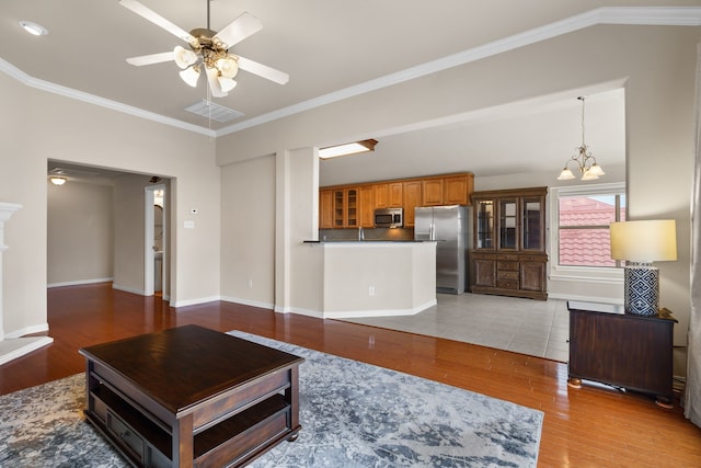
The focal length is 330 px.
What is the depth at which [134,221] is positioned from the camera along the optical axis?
6.68 metres

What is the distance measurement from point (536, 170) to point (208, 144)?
6.10 meters

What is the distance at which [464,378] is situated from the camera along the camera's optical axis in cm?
263

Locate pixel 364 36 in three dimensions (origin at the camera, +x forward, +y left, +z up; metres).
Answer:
(3.04, -0.13, 1.84)

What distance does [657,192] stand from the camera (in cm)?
247

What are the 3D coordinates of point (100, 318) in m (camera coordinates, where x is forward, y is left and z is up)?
(4.61, 3.54, -1.19)

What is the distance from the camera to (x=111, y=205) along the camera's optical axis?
28.1 ft

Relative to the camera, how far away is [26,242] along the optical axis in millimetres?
3840

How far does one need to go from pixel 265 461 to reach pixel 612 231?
2807mm

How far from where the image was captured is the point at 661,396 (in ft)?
7.40

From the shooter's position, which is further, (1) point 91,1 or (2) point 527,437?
(1) point 91,1

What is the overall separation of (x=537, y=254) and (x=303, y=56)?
523 cm

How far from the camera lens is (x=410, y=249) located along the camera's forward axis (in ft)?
15.4

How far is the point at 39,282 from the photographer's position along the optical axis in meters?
3.99

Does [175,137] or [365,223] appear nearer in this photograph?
[175,137]

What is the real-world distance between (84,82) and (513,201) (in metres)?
6.86

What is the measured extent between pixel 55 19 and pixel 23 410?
10.1 ft

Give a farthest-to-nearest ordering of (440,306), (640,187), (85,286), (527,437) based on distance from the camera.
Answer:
(85,286)
(440,306)
(640,187)
(527,437)

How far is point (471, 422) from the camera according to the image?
202 cm

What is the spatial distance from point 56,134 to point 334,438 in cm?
486

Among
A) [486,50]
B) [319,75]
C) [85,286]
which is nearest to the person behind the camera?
[486,50]

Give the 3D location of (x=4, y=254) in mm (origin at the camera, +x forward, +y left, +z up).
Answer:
(3602, 3824, -230)
